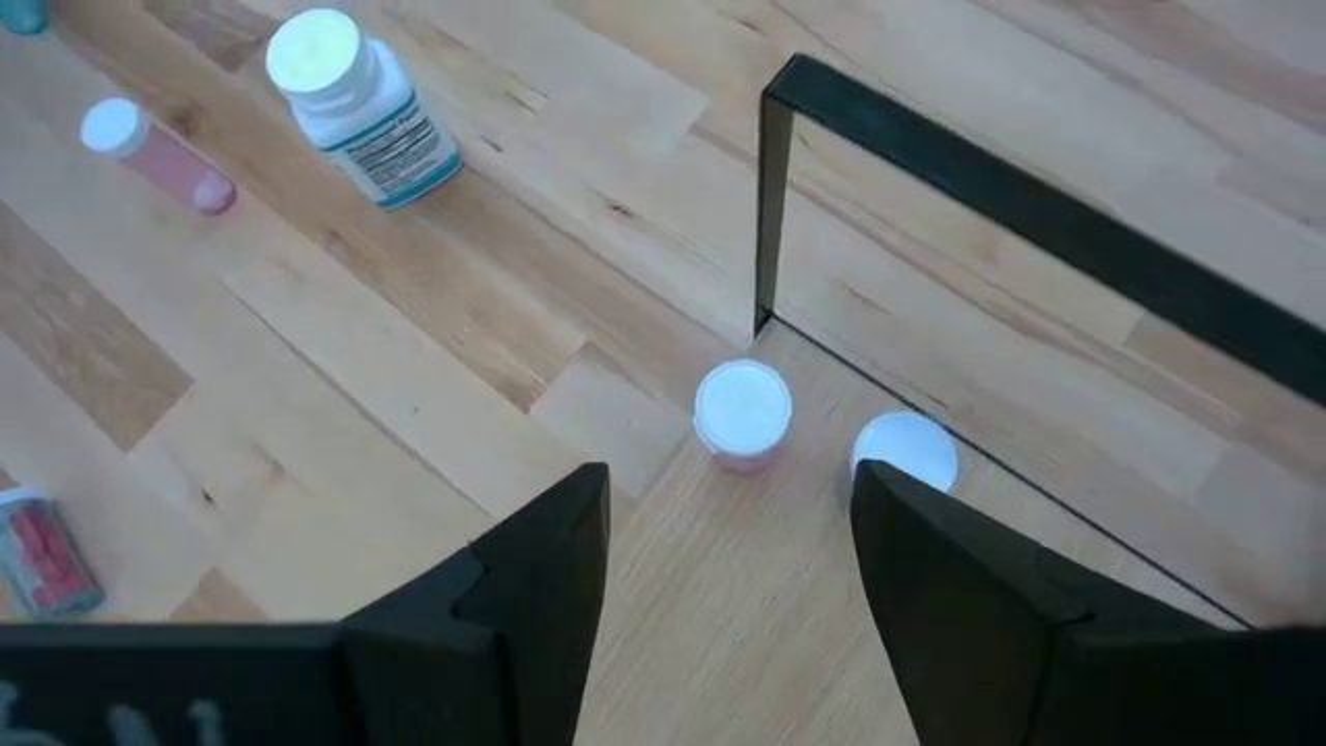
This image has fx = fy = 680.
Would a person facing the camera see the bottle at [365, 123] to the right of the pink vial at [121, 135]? no
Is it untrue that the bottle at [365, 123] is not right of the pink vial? yes
